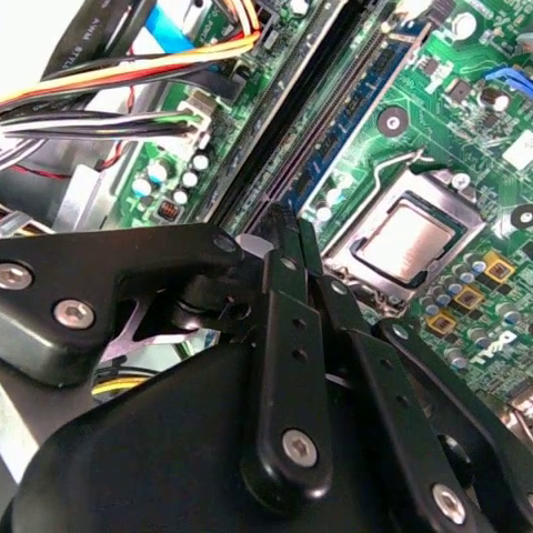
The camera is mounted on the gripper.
The CPU socket is roughly 2.3 in across.
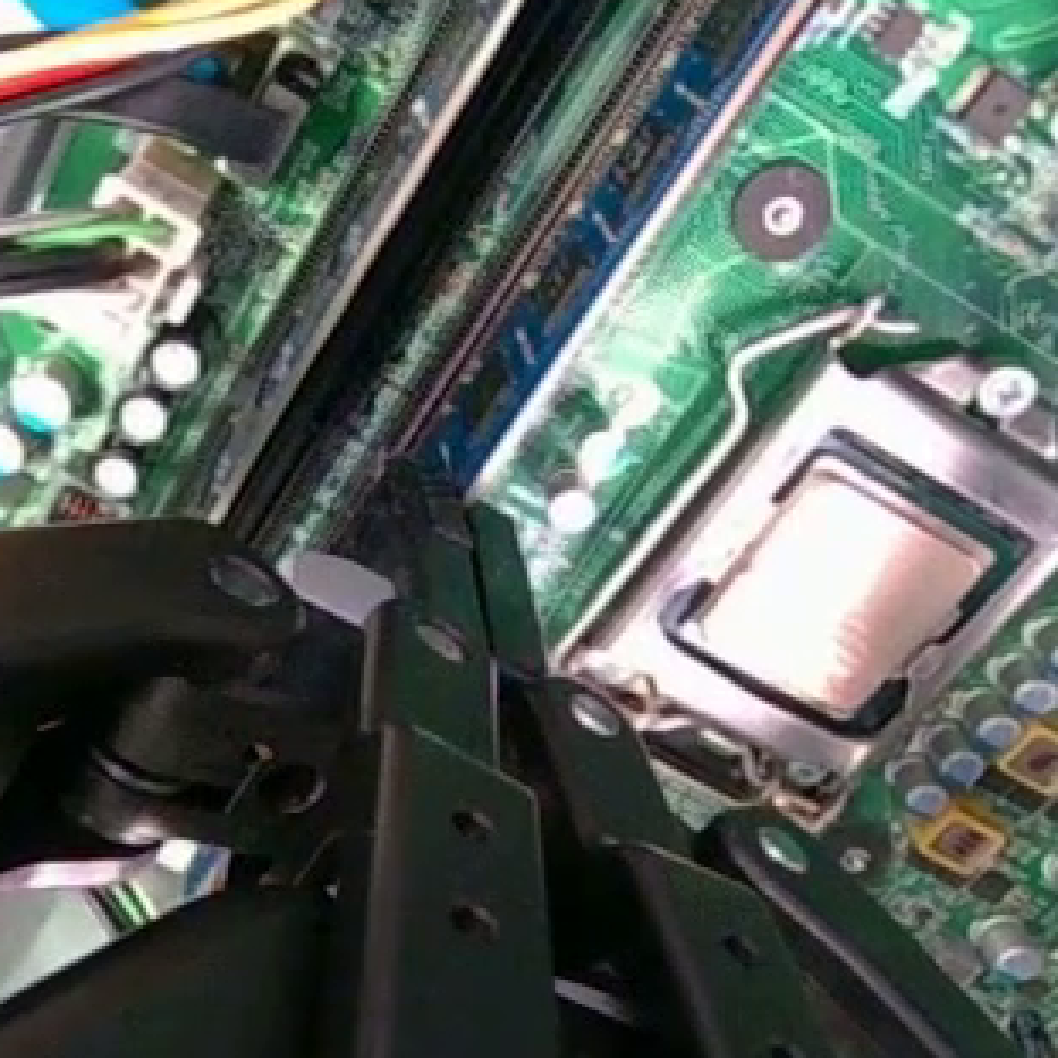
The processor socket at x=801, y=607 is roughly 2.3 in across.
